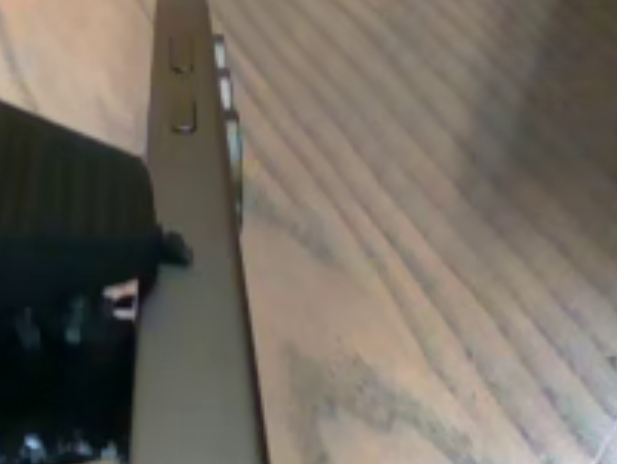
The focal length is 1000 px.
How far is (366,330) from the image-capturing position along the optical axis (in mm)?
244

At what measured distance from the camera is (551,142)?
203 millimetres

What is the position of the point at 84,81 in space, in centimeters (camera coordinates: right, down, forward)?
(-8.0, -5.3, 34.8)

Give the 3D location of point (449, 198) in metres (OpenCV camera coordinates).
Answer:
(0.030, -0.007, 0.224)

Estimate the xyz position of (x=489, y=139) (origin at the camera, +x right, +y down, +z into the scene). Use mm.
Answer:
(37, -19, 215)

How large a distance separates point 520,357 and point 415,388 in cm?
3.0

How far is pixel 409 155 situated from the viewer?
0.761 feet

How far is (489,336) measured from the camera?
21.6 cm

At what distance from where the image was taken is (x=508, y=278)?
21.2 cm

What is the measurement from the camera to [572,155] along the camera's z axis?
7.87 inches

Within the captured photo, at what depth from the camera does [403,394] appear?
0.236 metres

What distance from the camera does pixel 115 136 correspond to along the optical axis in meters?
0.335

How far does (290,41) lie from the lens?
263 mm
